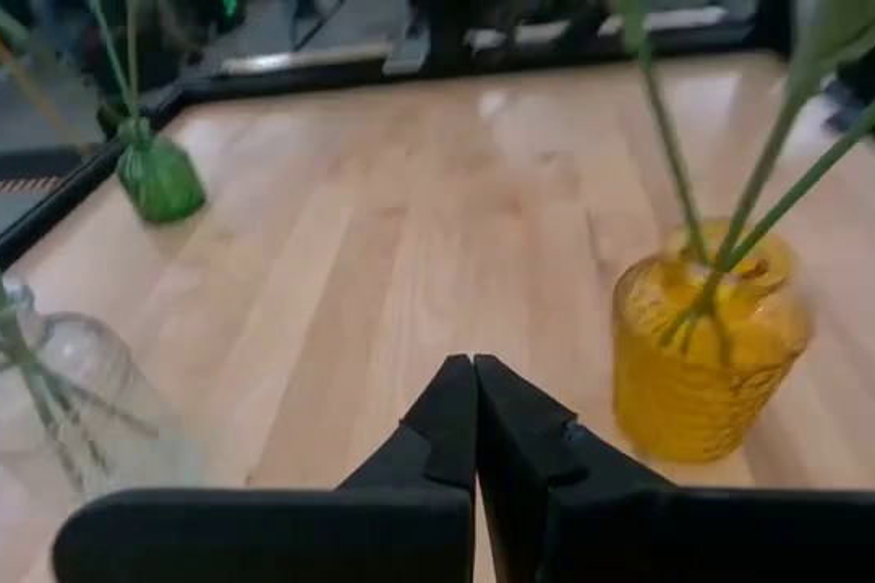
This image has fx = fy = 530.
right or left: where does the green vase at (156,175) have to go to get to the yellow vase at (697,381)?
Right.
In the picture, does the path from the yellow vase at (697,381) to the green vase at (156,175) go down or up?
Up.
Is the green vase at (156,175) narrow enough for the jaws at an opening of 0.09 meters?
Yes.
